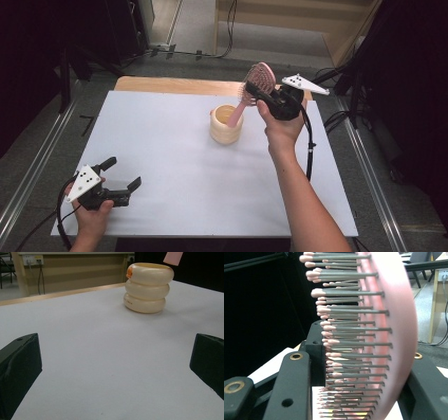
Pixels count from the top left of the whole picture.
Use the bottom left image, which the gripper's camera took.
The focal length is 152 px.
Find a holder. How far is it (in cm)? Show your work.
Pixel: (148, 286)
Edges: (125, 284), (168, 291)
Span in the image = √((168 - 125)² + (291 - 284)²) = 44 px
Physical span ≈ 9.8 cm
Depth = focal length × physical span / span in the image = 152 × 9.8 / 44 = 33.9 cm
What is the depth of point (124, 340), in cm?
26.0
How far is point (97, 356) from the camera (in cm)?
22.3
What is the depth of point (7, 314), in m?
0.321
